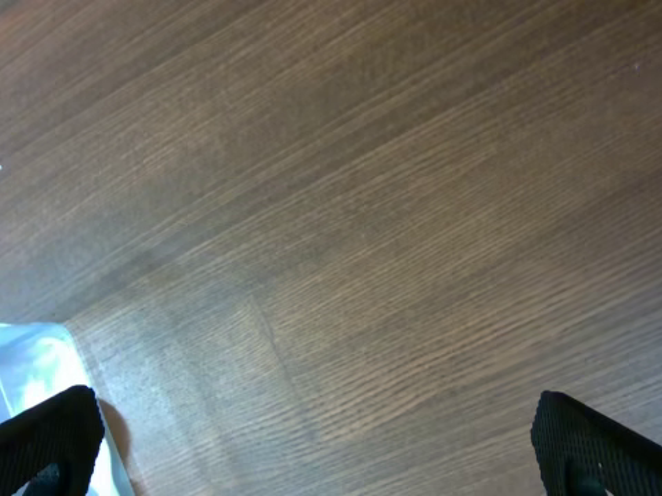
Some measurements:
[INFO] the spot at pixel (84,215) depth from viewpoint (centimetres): 30.2
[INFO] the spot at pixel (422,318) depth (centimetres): 25.2
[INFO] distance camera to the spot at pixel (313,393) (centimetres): 26.2
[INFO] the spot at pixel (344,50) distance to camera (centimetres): 27.1
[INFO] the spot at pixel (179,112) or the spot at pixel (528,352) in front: spot at pixel (528,352)
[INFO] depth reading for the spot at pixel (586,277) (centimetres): 23.7
